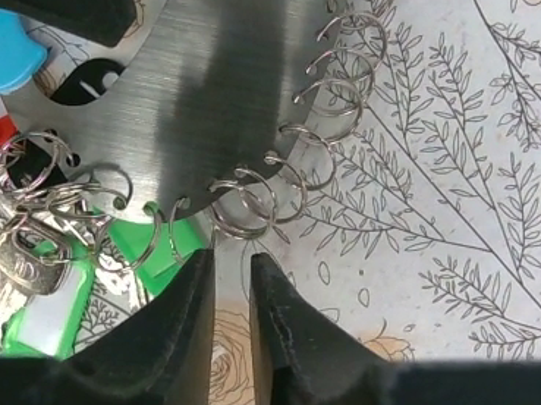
Once the photo is flipped top to bottom, which side of the frame holds the bright green plastic-capped key located at [41, 329], right or left? Format: JSON
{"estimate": "left"}

To tow the bright green plastic-capped key located at [41, 329] closer to the centre of the photo, which side of it should the rope be tied to, left or right? Format: JSON
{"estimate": "right"}

